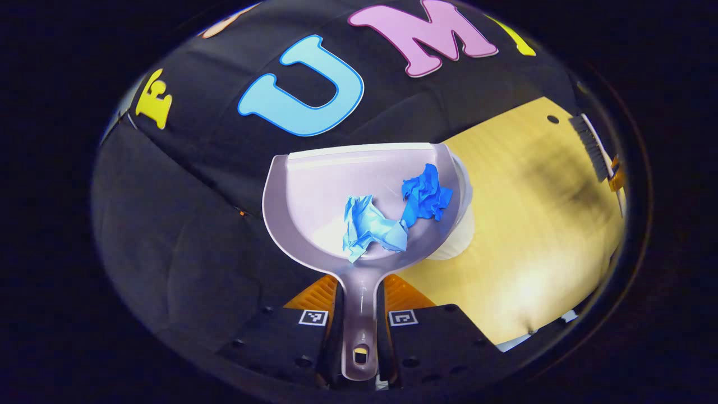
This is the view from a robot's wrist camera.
As for the spot at pixel (x=340, y=164) and the spot at pixel (x=403, y=244), the farther away is the spot at pixel (x=340, y=164).
The spot at pixel (x=333, y=285) appears at a camera distance of 4.1 inches.
Measured from the camera, the spot at pixel (x=391, y=240) is 5.3 inches away.
